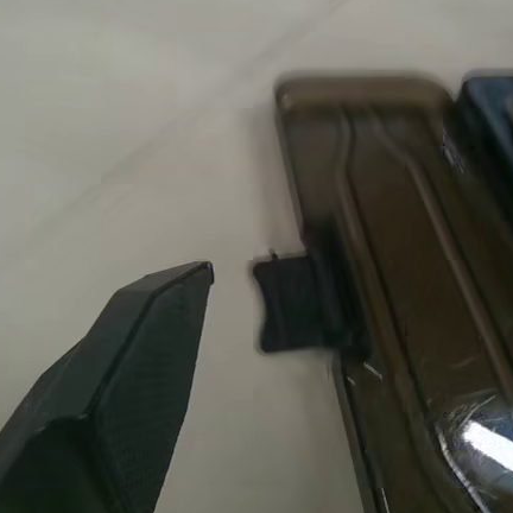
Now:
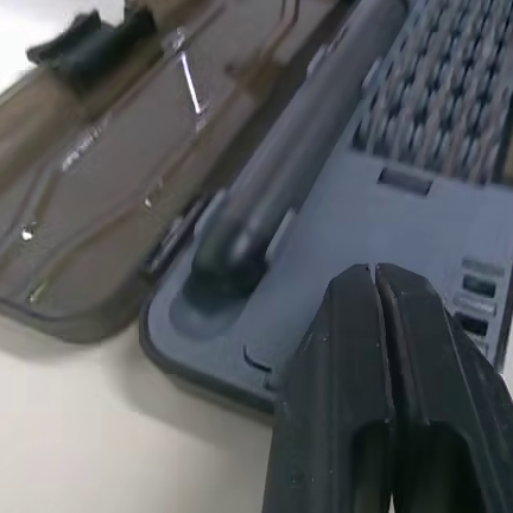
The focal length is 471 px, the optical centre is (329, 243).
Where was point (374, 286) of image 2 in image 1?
on the gripper
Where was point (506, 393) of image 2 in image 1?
on the gripper
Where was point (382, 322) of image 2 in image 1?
on the gripper
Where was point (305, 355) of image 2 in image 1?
on the gripper
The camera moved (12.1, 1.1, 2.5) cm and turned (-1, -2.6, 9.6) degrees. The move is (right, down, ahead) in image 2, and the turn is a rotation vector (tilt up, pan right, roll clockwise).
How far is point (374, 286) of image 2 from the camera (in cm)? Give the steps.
Same point in image 1: it moves with the camera, so can't triangulate
Depth: about 8.2 cm
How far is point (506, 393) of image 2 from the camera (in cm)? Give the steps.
Same point in image 1: it moves with the camera, so can't triangulate
Depth: about 6.2 cm
